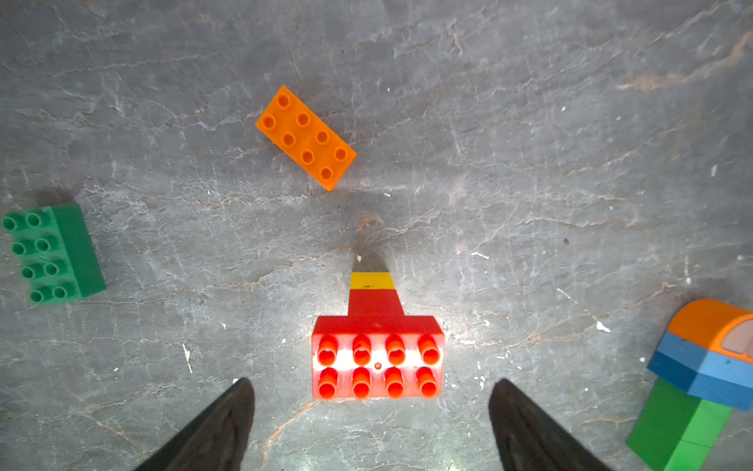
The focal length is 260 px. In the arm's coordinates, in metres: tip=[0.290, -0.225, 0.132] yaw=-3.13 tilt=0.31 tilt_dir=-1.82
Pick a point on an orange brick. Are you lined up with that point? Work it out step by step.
Orange brick: pixel (288, 123)
Going straight down, the gripper lands at: (368, 340)
Offset right in the picture ≈ -0.049 m
Offset up in the picture ≈ 0.108 m
Picture right, in the arm's axes = (cos(yaw), sin(yaw)) = (cos(-3.13), sin(-3.13)) = (-1.000, -0.012)
Picture up, in the arm's axes = (-sin(yaw), cos(yaw)) = (0.012, -1.000)
Move = offset right × picture right + offset up × picture up = -0.049 × (-1.000, -0.012) + 0.108 × (0.012, -1.000) = (0.050, -0.107) m
New position = tip + move = (0.290, -0.225) + (0.050, -0.107) = (0.340, -0.332) m
Length of the move = √(0.050² + (-0.107)²) = 0.118 m
Lined up (within 0.02 m)? 0.118 ≥ 0.02, so no
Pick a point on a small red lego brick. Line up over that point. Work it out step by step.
Small red lego brick: pixel (377, 350)
Going straight down, the gripper lands at: (368, 340)
Offset right in the picture ≈ 0.005 m
Offset up in the picture ≈ -0.004 m
Picture right, in the arm's axes = (cos(yaw), sin(yaw)) = (cos(-3.13), sin(-3.13)) = (-1.000, -0.012)
Picture up, in the arm's axes = (-sin(yaw), cos(yaw)) = (0.012, -1.000)
Move = offset right × picture right + offset up × picture up = 0.005 × (-1.000, -0.012) + (-0.004) × (0.012, -1.000) = (-0.005, 0.004) m
New position = tip + move = (0.290, -0.225) + (-0.005, 0.004) = (0.285, -0.221) m
Length of the move = √((-0.005)² + 0.004²) = 0.006 m
Lined up before moving (within 0.02 m)? 0.006 < 0.02, so yes
